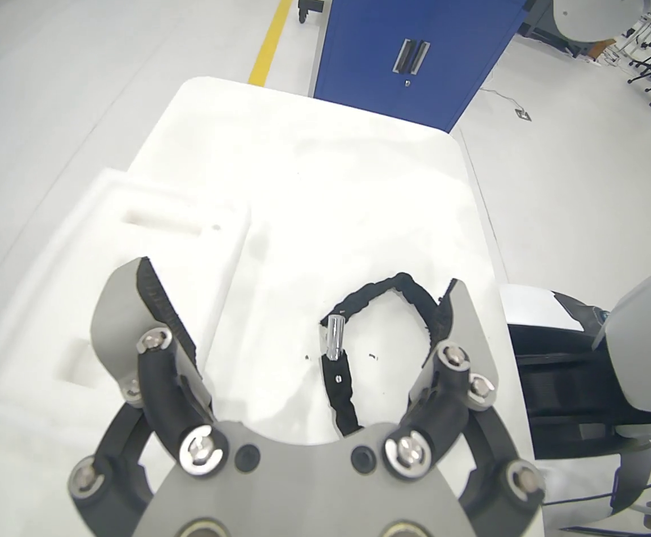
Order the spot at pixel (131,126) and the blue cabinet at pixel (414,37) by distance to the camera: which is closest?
blue cabinet at pixel (414,37)
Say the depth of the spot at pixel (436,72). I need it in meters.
1.01
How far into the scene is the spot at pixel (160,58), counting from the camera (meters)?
1.51
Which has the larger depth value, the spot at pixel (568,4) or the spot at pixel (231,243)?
spot at pixel (568,4)
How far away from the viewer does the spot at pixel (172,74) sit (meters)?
1.47
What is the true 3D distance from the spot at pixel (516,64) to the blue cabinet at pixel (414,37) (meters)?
2.85
